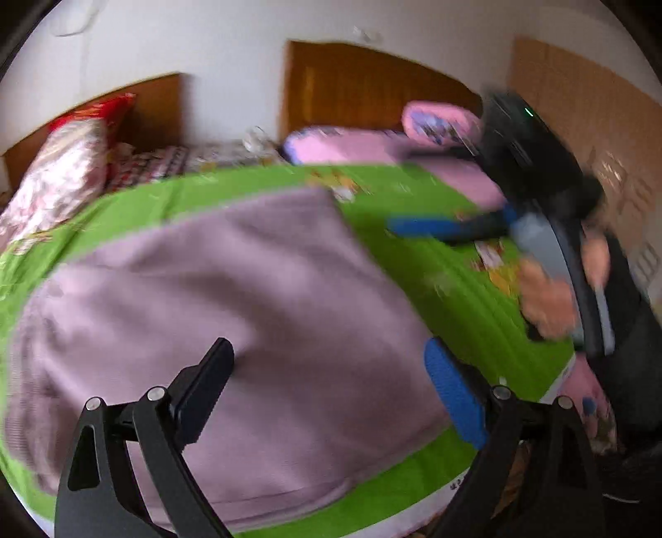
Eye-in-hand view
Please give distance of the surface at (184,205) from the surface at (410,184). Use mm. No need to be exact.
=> 440 mm.
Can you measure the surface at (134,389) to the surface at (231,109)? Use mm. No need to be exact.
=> 1611 mm.
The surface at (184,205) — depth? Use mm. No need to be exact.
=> 325 mm.
